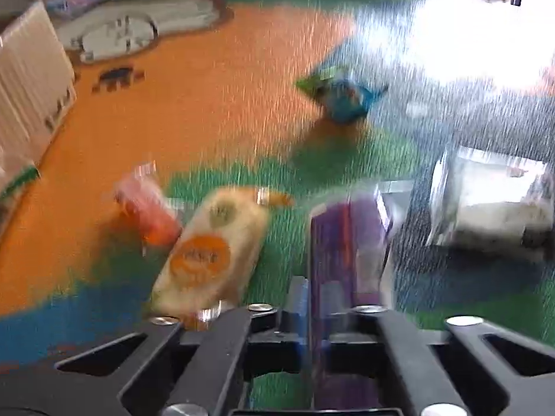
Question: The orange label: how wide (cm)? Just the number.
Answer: 3.1

